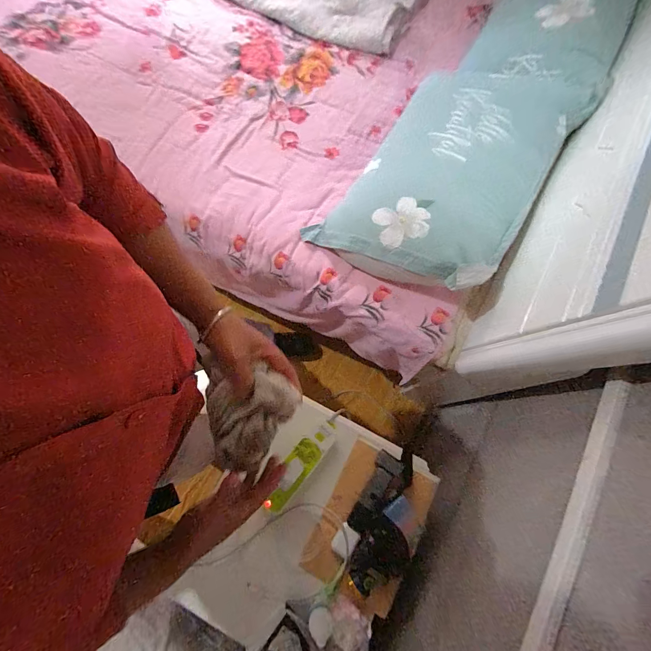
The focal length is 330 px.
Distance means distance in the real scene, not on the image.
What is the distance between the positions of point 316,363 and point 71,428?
3.054ft

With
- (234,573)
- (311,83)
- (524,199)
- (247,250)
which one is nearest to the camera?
(234,573)

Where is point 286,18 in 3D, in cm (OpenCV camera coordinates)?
(-13.2, -103.6, 110.5)

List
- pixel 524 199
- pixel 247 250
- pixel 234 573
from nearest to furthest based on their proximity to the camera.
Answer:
1. pixel 234 573
2. pixel 524 199
3. pixel 247 250

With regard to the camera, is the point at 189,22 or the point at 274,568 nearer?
the point at 274,568

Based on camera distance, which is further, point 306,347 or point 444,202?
point 306,347

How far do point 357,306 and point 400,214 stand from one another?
21.8 cm

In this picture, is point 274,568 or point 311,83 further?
point 311,83

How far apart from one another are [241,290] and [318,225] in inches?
14.43

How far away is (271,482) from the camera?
17.38 inches

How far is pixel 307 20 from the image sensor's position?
1105 mm

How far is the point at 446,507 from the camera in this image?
2.388 ft

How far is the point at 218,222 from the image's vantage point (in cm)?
86.4

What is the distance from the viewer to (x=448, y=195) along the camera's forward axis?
672 mm

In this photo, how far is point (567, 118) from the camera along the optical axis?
2.596ft

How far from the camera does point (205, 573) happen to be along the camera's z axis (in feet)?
2.03

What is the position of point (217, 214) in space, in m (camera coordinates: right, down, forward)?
(-0.285, -0.293, 0.863)

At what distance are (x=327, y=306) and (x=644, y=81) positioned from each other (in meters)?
0.79

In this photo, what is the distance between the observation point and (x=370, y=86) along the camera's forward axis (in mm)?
1024

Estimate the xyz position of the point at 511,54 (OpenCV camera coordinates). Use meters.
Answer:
(0.506, -0.738, 0.891)

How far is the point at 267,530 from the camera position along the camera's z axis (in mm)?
653

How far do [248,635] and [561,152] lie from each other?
1.20 m

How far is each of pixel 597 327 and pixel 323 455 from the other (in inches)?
20.01
